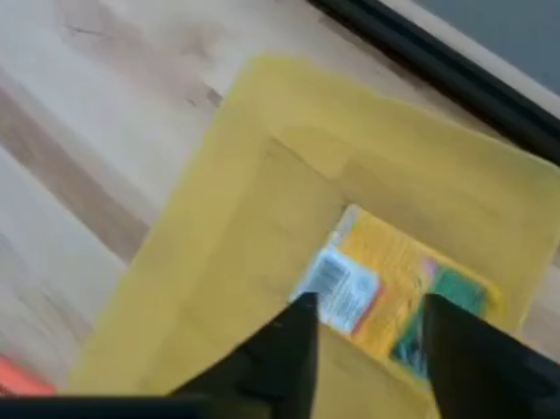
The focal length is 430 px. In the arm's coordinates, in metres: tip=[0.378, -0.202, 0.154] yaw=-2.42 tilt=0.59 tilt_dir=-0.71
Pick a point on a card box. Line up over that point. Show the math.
Card box: at (385, 305)
Going straight down, the gripper lands at: (372, 325)
Error right in the image ≈ 0.008 m
Error up in the image ≈ 0.012 m
Image right, in the arm's axes = (cos(yaw), sin(yaw)) = (cos(-2.42), sin(-2.42)) = (-0.751, -0.661)
Image up, in the arm's axes = (-sin(yaw), cos(yaw)) = (0.661, -0.751)
Move = error right × image right + error up × image up = 0.008 × (-0.751, -0.661) + 0.012 × (0.661, -0.751) = (0.002, -0.014) m
Goal = tip + move = (0.378, -0.202) + (0.002, -0.014) = (0.380, -0.216) m
Length of the move = √(0.002² + (-0.014)²) = 0.014 m
Lined up before the move (within 0.02 m)? 0.014 < 0.02, so yes
